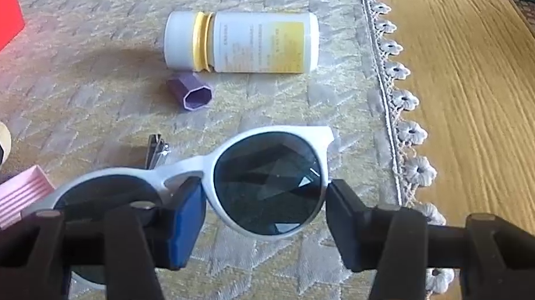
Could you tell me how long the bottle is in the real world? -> 109 millimeters
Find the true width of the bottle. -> 43 millimeters
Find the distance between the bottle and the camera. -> 301 millimeters
